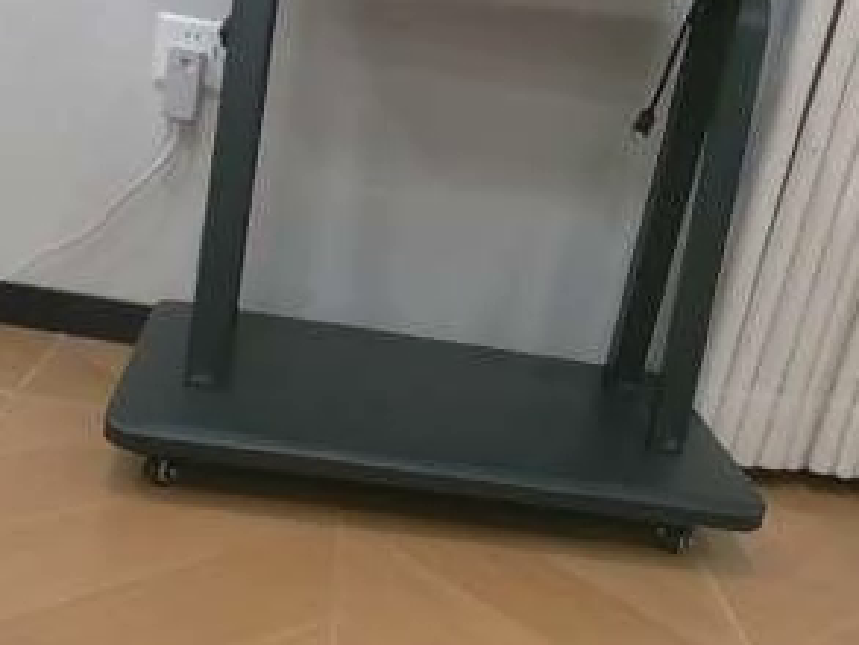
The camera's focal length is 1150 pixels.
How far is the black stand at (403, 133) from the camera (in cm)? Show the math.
Actual size: about 55.9 cm
Opposite edges: (217, 123), (743, 152)
Apparent size = sqrt((743 - 217)^2 + (152 - 123)^2) = 527 px
Distance from the camera = focal length * actual size / apparent size = 1150 * 55.9 / 527 = 122.0 cm
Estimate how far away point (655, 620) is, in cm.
112.7
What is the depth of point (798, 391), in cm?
144.9
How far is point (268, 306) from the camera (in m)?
1.555
